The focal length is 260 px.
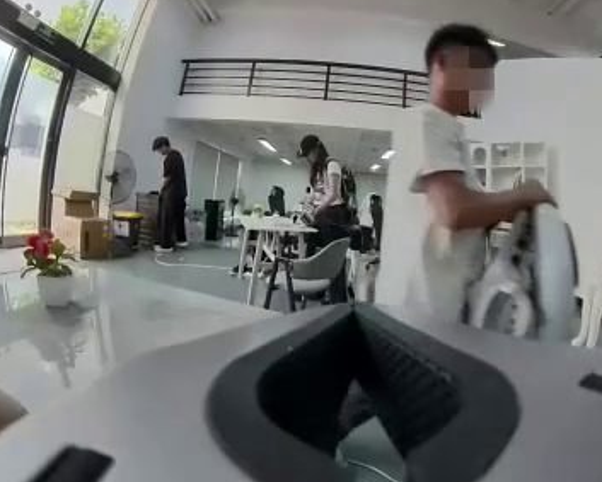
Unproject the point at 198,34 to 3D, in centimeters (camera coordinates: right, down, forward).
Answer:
(-230.7, -404.5, 416.4)

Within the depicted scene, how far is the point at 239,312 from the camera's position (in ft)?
2.058

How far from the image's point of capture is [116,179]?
3480 mm

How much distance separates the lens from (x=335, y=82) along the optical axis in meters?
3.988

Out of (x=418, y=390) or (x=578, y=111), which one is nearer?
(x=418, y=390)

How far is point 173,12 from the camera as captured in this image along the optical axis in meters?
3.447

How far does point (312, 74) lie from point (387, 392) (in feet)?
16.281

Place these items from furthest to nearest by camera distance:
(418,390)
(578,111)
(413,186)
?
(578,111) > (413,186) > (418,390)

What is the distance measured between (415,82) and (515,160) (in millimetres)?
2522

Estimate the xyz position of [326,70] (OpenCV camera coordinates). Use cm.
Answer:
(37.4, -303.8, 395.6)

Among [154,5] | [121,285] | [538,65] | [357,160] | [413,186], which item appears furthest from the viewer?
[357,160]

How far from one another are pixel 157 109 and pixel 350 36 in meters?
3.814

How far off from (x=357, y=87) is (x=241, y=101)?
2139mm

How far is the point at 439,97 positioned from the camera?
56.5 cm

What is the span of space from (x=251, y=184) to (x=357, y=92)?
11.901 ft

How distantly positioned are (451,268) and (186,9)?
6.102 metres

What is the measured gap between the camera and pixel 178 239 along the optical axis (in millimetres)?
4149

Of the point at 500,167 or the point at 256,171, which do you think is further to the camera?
the point at 256,171

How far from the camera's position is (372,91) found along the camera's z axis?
3938mm

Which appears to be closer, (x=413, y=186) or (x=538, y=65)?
(x=413, y=186)

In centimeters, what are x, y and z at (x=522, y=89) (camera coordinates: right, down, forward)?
(310.4, -202.8, 237.4)

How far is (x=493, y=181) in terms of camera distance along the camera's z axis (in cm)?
267.6

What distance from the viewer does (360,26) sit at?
145.62 inches
